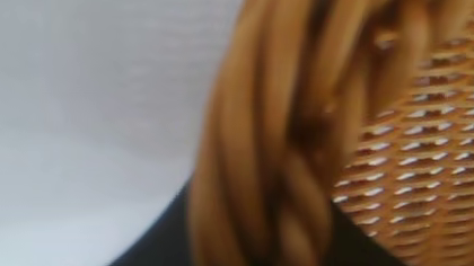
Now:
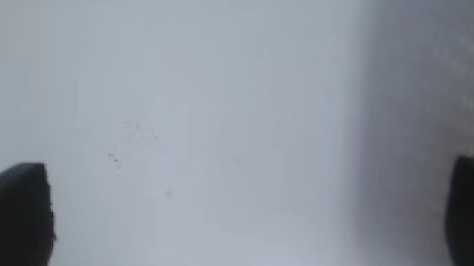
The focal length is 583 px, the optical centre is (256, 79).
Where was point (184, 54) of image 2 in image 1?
out of view
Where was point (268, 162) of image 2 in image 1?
out of view
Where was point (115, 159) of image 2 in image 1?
out of view
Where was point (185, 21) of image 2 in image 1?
out of view
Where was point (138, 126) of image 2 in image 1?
out of view
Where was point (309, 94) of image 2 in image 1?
out of view
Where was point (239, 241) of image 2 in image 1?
out of view
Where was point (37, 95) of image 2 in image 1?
out of view
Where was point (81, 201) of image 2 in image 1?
out of view
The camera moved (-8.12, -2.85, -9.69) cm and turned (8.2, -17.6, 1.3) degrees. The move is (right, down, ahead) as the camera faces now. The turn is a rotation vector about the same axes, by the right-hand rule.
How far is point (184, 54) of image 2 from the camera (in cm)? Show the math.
Match in image 1: out of view, so can't triangulate
Depth by eye ≈ 27.8 cm
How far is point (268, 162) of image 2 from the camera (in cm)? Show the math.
Match in image 1: out of view, so can't triangulate
Depth by eye ≈ 29.4 cm
